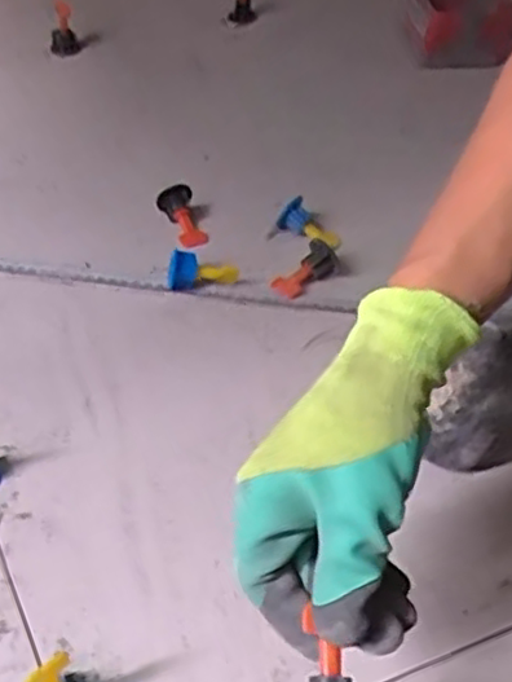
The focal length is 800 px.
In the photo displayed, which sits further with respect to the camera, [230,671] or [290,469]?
[230,671]

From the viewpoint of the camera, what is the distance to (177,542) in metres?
0.495

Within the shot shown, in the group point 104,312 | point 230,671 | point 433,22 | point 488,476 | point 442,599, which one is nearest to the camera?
point 230,671

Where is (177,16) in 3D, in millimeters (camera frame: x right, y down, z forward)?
(-99, -390, 1041)

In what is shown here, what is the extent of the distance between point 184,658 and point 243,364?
24.7 cm

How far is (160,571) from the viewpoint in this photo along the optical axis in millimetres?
480

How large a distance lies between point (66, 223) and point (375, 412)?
1.628 feet

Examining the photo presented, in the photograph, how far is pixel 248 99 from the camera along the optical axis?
3.052ft

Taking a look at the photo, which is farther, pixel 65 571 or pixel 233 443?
pixel 233 443

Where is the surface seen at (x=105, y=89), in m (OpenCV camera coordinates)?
(-0.166, -0.270, 0.912)

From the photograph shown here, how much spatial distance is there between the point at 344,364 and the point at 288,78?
69.2 centimetres

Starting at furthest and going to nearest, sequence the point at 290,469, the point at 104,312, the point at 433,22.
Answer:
the point at 433,22, the point at 104,312, the point at 290,469

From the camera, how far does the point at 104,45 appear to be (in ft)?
3.142

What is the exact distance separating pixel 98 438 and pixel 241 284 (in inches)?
7.72

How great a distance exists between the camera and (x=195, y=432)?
22.55 inches

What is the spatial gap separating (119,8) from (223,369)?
0.782m

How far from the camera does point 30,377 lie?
583mm

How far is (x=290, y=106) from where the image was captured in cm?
91.8

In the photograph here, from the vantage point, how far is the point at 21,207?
76.6cm

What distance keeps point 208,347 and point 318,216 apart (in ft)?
0.622

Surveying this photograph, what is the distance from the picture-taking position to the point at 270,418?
591 millimetres

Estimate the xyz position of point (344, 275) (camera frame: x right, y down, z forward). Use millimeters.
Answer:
(73, -53, 702)
